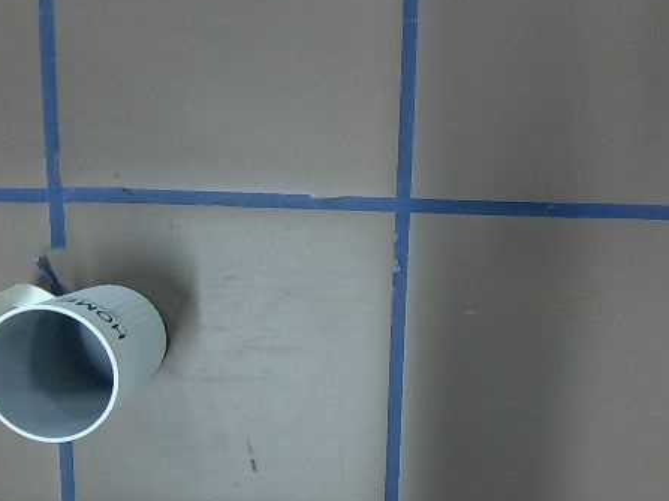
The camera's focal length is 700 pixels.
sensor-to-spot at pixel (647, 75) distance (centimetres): 46
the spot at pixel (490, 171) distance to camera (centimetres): 48
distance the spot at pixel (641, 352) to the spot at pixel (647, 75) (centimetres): 19
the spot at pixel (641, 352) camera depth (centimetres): 48
